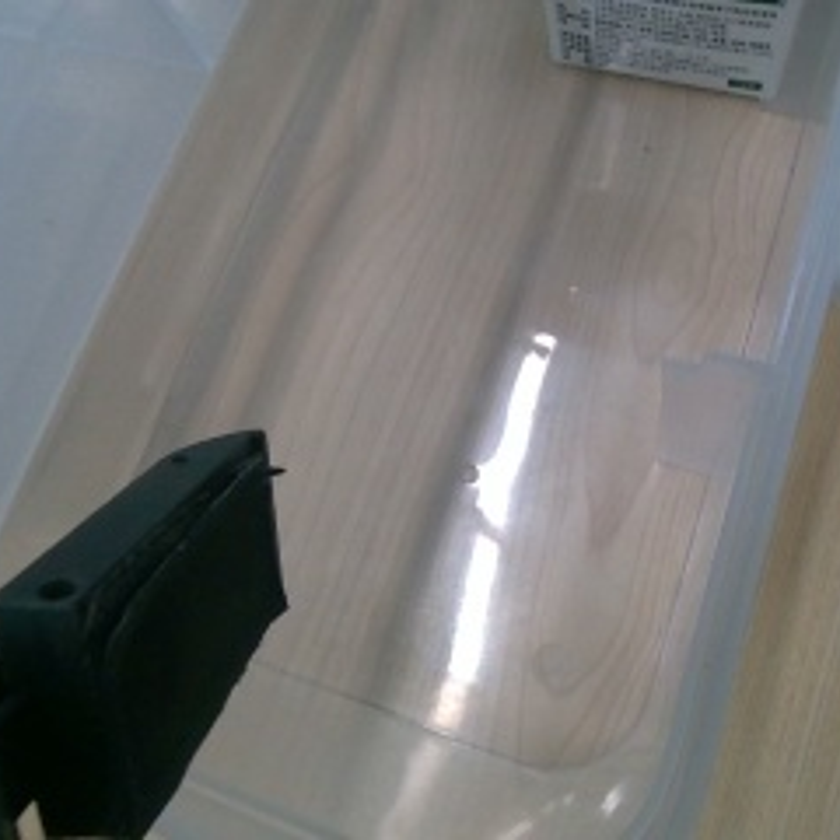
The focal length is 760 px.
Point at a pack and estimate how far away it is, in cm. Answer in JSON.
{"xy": [666, 43], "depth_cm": 23.4}
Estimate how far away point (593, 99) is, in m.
0.257
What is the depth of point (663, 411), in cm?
22.7
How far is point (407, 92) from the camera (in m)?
0.269
